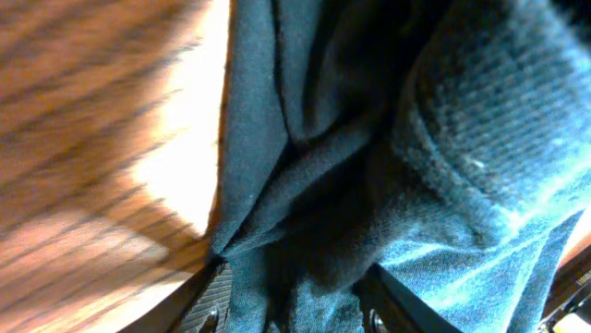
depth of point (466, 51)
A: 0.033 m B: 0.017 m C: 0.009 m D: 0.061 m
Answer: D: 0.061 m
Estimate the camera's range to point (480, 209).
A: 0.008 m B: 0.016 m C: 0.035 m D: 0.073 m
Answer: D: 0.073 m
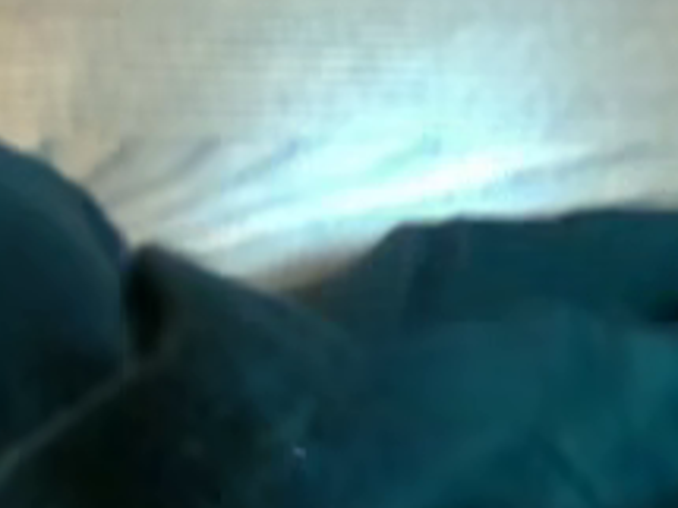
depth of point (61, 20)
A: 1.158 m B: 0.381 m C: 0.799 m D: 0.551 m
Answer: B: 0.381 m
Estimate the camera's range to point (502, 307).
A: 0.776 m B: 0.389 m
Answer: B: 0.389 m
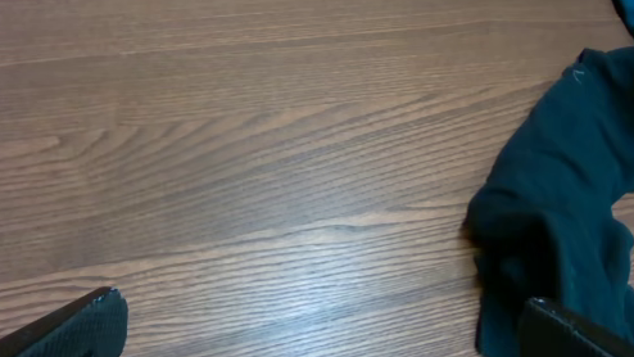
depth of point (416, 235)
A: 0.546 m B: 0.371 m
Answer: B: 0.371 m
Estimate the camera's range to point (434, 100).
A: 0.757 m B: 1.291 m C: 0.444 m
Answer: C: 0.444 m
